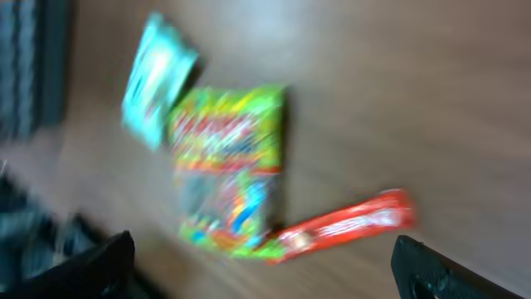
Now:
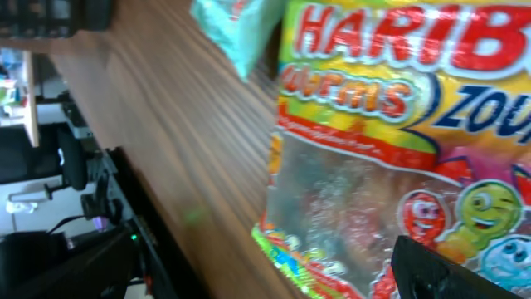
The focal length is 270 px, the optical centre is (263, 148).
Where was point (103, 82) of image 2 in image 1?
[56, 165]
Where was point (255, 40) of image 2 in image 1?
[160, 130]
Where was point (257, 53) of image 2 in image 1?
[162, 136]
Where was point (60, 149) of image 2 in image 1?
out of view
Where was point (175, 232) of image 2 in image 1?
[134, 260]
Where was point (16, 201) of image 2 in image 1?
out of view
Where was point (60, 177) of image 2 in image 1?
out of view
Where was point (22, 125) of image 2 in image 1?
out of view
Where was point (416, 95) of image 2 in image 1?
[217, 147]
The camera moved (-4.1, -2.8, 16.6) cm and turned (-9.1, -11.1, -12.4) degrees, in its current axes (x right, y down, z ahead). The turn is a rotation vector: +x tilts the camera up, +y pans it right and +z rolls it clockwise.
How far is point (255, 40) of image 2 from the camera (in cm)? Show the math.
Match in image 1: (160, 130)
Lens distortion: small
Corrected for the turn = (160, 130) rotated by (9.1, 11.1, 12.4) degrees = (225, 72)
Shift in y = 72 − 40 = 32 px
Pixels from centre = 72 − 148 = -76 px
Depth = (focal length × move down − pixels from centre × move ahead) ÷ shift = (270 × (-2.8) − (-76) × 16.6) ÷ 32 = (-756 − (-1261.6)) ÷ 32 = 505.6 ÷ 32 = 15.8 cm
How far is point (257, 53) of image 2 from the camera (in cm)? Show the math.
Match in image 1: (162, 136)
Lens distortion: small
Corrected for the turn = (162, 136) rotated by (9.1, 11.1, 12.4) degrees = (226, 79)
Shift in x = 226 − 257 = -31 px
Pixels from centre = 226 − 263 = -37 px
Depth = (focal length × move right − pixels from centre × move ahead) ÷ shift = (270 × (-4.1) − (-37) × 16.6) ÷ (-31) = (-1107 − (-614.2)) ÷ (-31) = -492.8 ÷ (-31) = 15.9 cm
